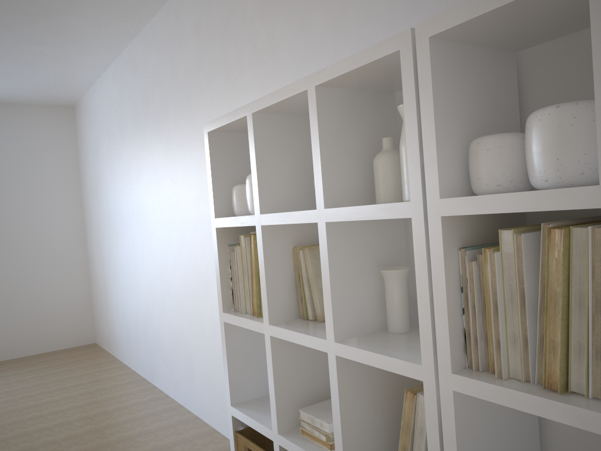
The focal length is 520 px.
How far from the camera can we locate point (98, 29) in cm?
379

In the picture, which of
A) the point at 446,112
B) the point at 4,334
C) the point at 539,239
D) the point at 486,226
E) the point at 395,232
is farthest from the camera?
the point at 4,334

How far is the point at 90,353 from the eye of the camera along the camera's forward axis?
5.69 m

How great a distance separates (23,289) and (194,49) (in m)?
4.00

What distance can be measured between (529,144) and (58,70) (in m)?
4.64

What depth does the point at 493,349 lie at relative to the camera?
1181 millimetres

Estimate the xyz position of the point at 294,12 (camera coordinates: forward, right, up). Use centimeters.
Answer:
(222, -3, 94)

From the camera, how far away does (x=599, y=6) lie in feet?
2.88

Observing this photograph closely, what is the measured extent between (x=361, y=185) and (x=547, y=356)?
0.79 meters

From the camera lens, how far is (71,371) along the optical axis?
501 centimetres

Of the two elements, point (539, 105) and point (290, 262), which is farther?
point (290, 262)

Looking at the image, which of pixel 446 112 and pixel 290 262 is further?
pixel 290 262

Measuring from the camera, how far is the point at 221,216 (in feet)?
7.39

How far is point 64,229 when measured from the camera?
19.7ft

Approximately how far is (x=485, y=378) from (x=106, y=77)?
459 cm

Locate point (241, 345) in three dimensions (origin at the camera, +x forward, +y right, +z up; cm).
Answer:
(230, -26, -49)

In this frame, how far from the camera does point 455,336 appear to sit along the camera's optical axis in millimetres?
1224

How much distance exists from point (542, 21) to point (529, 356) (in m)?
0.73

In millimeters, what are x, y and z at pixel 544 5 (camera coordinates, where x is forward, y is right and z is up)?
(1044, 490, 458)

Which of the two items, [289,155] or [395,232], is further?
[289,155]

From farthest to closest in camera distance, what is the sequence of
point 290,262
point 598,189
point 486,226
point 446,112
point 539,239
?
point 290,262 → point 486,226 → point 446,112 → point 539,239 → point 598,189

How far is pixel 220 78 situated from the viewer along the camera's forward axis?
285 centimetres

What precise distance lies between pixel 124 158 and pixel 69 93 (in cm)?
155
